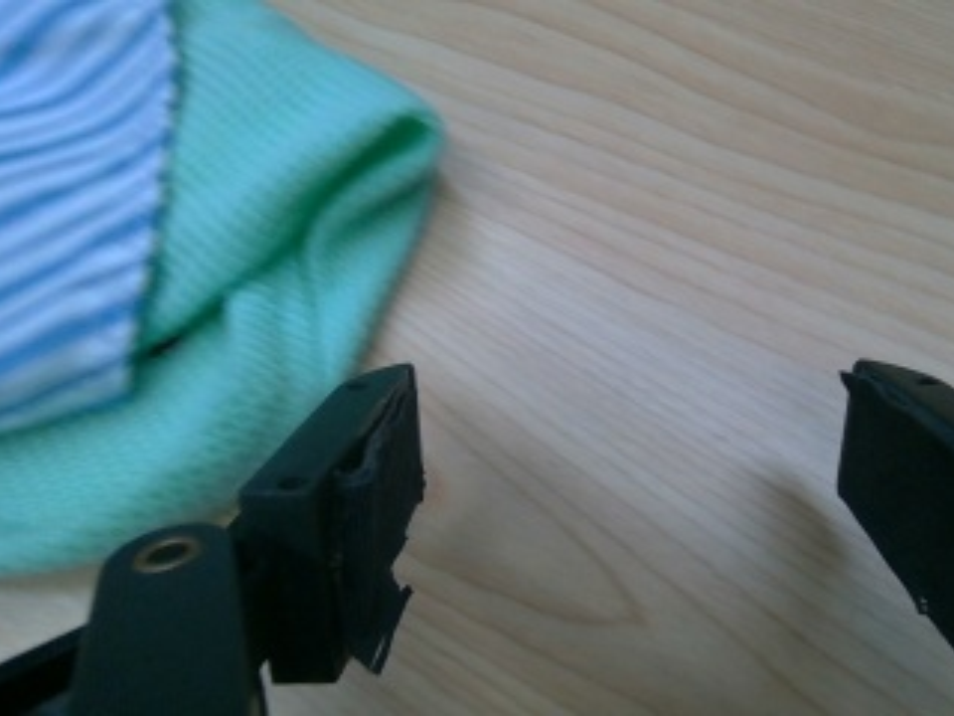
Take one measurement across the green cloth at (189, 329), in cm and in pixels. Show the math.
Real size: about 10.8 cm
Edges: (66, 564), (335, 55)
Size in pixels = sqrt((335 - 66)^2 + (564 - 55)^2) = 576 px
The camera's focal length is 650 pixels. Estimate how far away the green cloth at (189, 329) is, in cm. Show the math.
Distance = focal length * real size / size in pixels = 650 * 10.8 / 576 = 12.2 cm
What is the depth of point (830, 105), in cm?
15.6
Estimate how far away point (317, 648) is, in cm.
6.7
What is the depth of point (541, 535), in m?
0.111
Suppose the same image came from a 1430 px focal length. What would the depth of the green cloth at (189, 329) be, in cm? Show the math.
Distance = focal length * real size / size in pixels = 1430 * 10.8 / 576 = 26.8 cm
